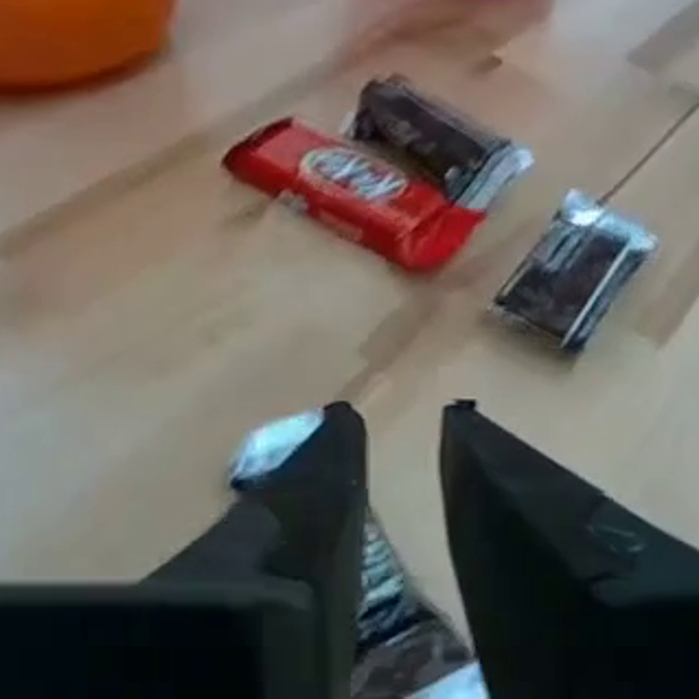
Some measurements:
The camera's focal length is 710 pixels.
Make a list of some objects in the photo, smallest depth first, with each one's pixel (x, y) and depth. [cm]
- brown candy bar: [406, 645]; 14.2 cm
- brown candy bar: [588, 253]; 22.3 cm
- red candy bar: [367, 200]; 22.8 cm
- brown candy bar: [472, 163]; 24.0 cm

